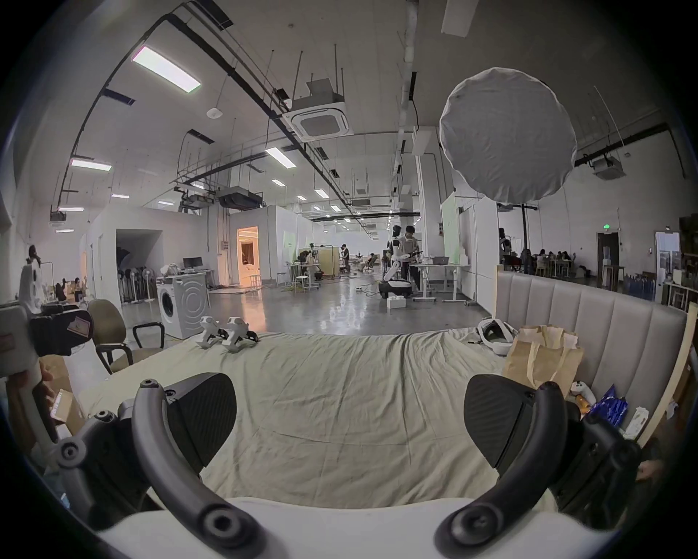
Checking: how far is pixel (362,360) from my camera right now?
Approximately 88.7 centimetres.
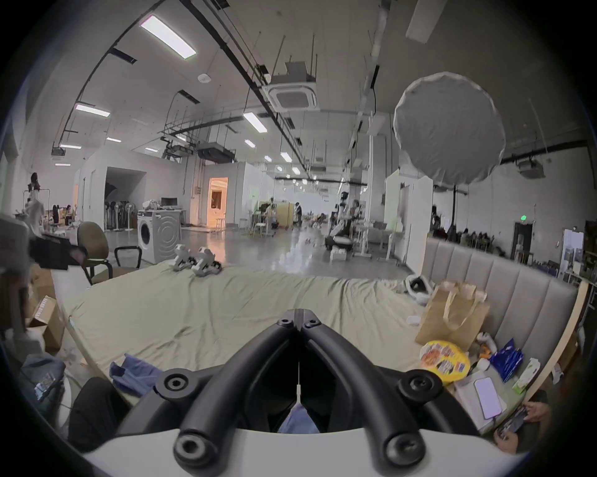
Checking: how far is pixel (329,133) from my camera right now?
Approximately 711.7 centimetres.
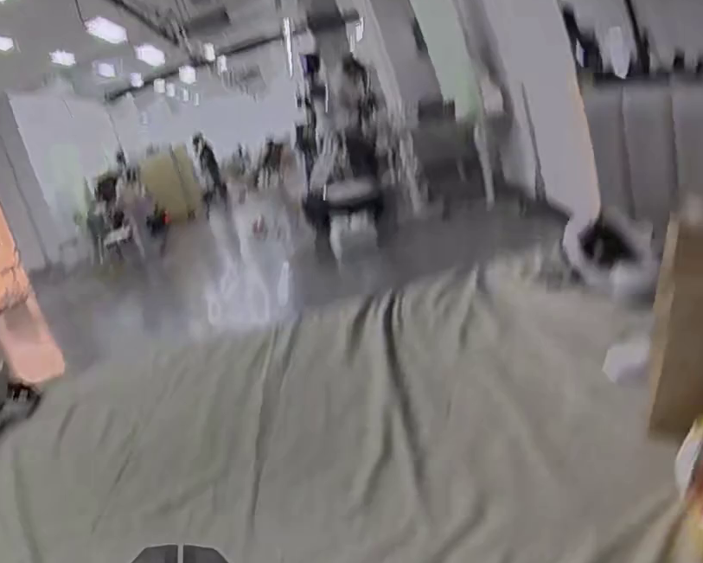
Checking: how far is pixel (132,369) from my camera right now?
Approximately 104.0 centimetres.
